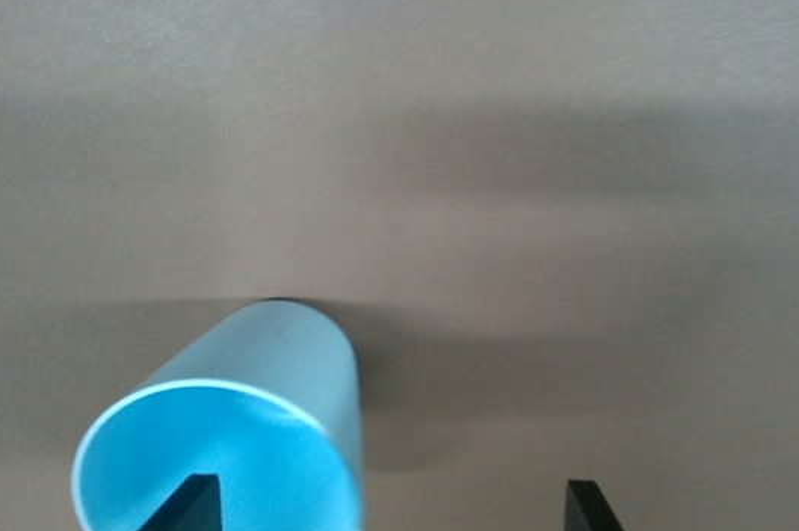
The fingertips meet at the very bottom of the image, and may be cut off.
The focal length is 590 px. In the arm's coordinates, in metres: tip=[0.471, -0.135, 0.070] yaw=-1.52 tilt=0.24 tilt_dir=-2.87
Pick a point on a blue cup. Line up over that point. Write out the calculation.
Blue cup: at (252, 408)
Spot straight below the gripper: (394, 383)
Gap right in the image ≈ -0.059 m
Gap up in the image ≈ -0.009 m
Image right, in the arm's axes = (cos(yaw), sin(yaw)) = (cos(-1.52), sin(-1.52)) = (0.051, -0.999)
Image up, in the arm's axes = (-sin(yaw), cos(yaw)) = (0.999, 0.051)
Move = gap right * image right + gap up * image up = -0.059 * (0.051, -0.999) + (-0.009) * (0.999, 0.051) = (-0.012, 0.058) m
Goal = tip + move = (0.471, -0.135) + (-0.012, 0.058) = (0.459, -0.077) m
Length of the move = sqrt((-0.012)^2 + 0.058^2) = 0.059 m
Lined up to begin with (within 0.02 m)? 0.059 >= 0.02, so no
